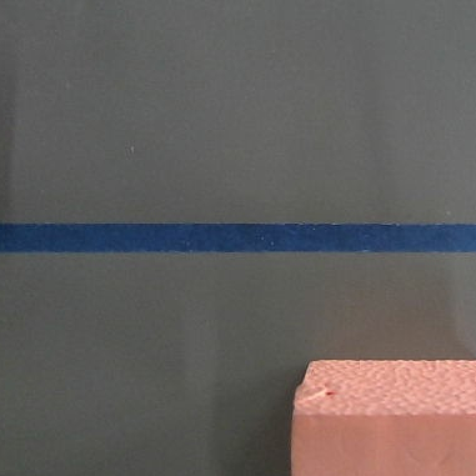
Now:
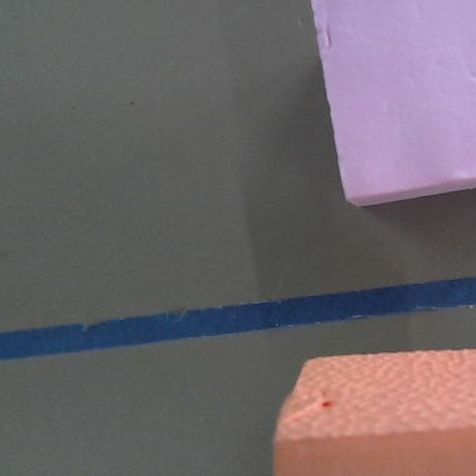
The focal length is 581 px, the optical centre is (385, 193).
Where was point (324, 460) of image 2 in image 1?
moved
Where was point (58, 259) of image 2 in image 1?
out of view
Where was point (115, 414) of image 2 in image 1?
out of view
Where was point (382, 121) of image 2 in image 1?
out of view
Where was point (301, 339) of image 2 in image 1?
out of view
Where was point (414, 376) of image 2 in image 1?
moved
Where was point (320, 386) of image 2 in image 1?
moved
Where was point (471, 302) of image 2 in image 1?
out of view
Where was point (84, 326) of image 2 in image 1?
out of view
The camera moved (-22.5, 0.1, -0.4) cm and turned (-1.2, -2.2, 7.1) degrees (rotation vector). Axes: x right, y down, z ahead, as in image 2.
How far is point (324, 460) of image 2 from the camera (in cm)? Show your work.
Same point in image 1: it moved, so can't triangulate
Depth by eye: about 8.8 cm
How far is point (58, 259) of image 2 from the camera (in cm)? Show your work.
Same point in image 1: out of view, so can't triangulate
Depth by eye: about 20.7 cm
